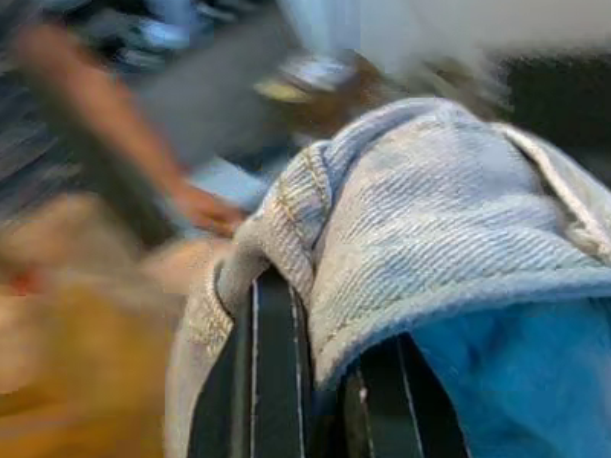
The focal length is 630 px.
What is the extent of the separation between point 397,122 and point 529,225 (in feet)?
0.114

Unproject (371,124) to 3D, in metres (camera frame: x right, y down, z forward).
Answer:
(0.012, -0.020, 0.119)

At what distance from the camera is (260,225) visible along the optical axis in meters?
0.108

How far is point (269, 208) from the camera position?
109mm

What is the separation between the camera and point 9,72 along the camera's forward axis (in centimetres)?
94.2

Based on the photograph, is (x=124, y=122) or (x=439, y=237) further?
(x=124, y=122)

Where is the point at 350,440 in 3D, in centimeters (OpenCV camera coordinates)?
(0.5, 2.4, 7.4)

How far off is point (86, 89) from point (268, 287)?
3.267 feet

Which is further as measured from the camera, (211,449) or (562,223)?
(562,223)

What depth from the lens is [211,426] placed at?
0.244 feet

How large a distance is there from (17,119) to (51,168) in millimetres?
97

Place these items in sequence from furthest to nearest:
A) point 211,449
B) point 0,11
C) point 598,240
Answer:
point 0,11, point 598,240, point 211,449

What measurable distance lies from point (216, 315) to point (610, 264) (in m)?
0.068

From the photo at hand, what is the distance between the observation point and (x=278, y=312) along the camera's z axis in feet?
0.280

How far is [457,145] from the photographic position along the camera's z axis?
0.110 metres

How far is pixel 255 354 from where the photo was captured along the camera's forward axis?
0.258 ft

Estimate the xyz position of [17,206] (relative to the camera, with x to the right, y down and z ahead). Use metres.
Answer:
(-0.466, -0.036, 0.993)

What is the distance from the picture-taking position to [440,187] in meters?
0.100

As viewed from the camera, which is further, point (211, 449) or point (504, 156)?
point (504, 156)

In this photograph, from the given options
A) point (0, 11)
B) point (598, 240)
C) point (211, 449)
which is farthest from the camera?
point (0, 11)

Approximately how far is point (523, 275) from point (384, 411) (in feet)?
0.082

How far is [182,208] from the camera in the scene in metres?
0.974
